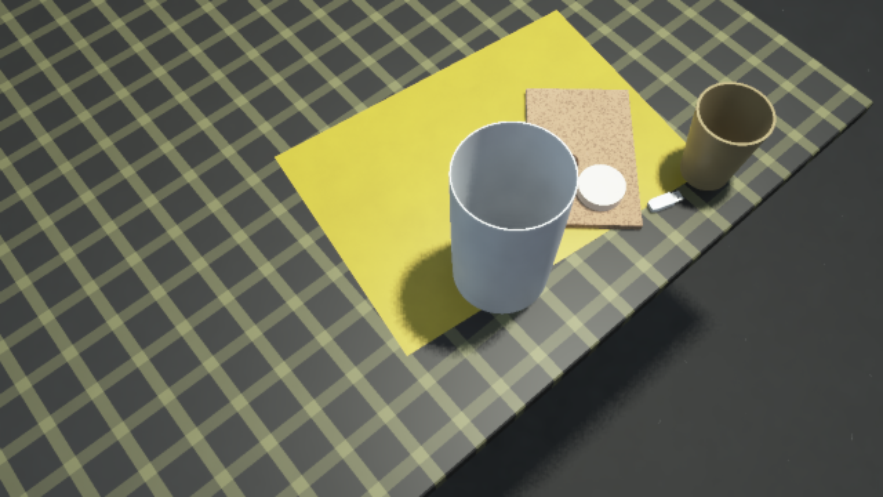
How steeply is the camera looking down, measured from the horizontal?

~63°

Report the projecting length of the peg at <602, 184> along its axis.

~1.4 cm

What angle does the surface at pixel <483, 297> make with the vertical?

~2°

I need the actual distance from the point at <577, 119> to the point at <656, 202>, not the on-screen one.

~14.3 cm

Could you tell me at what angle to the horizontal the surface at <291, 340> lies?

~0°

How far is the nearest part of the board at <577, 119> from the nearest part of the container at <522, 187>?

~1.0 cm

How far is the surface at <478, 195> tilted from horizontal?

~89°

